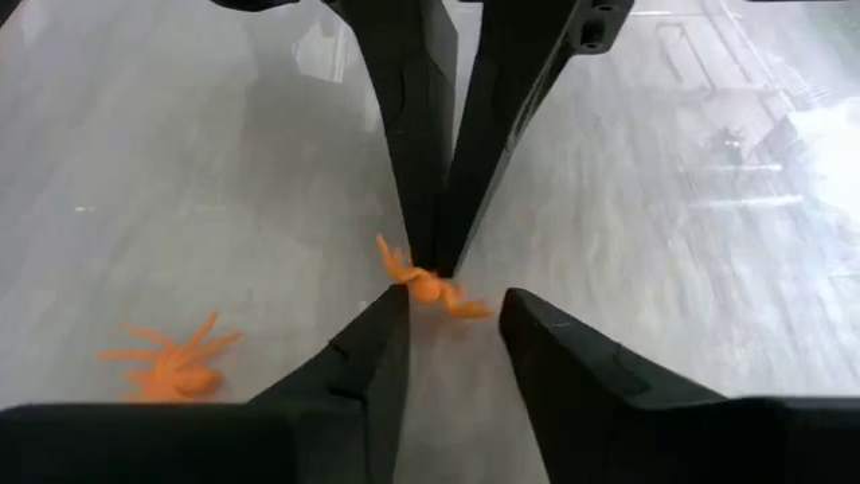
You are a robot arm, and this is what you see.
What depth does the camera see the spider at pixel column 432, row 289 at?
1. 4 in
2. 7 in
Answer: 1
